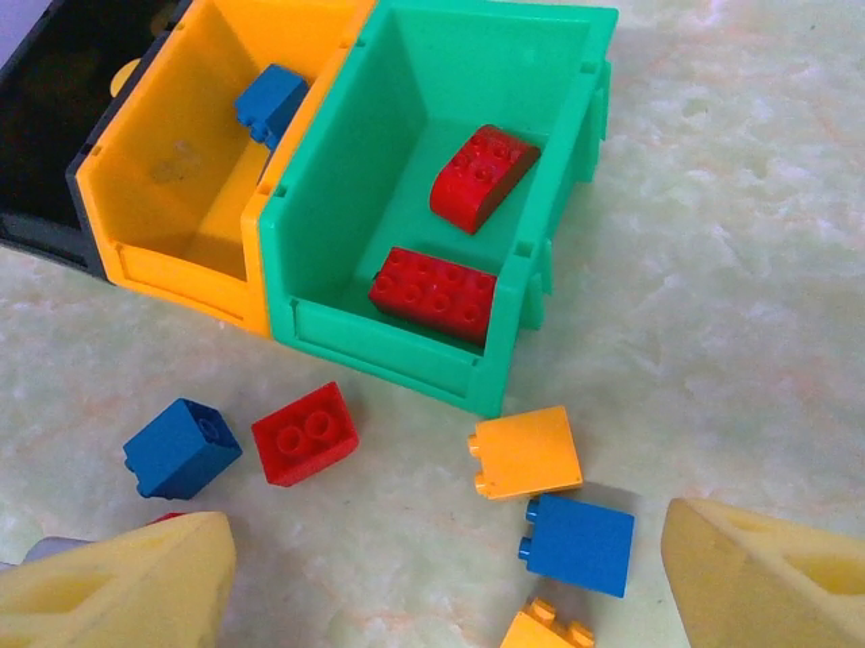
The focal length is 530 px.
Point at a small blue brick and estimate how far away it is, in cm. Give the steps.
Location: (577, 546)
Edge pixels: (533, 532), (629, 556)
Span in the image = √((629 - 533)² + (556 - 532)²) = 99 px
Physical span ≈ 3.8 cm
Distance from the camera = focal length × physical span / span in the image = 530 × 3.8 / 99 = 20.3 cm
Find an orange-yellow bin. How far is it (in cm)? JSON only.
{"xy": [176, 188], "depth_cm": 31.7}
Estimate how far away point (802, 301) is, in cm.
23.9
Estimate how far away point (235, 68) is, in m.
0.332
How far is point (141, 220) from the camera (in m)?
0.303
